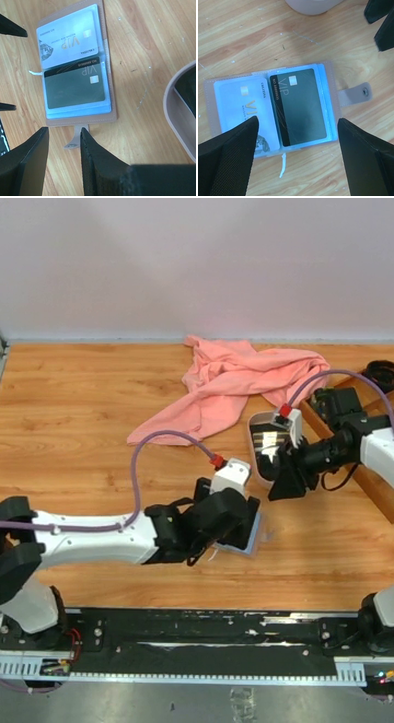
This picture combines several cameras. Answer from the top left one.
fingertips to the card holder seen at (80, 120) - 11.0 cm
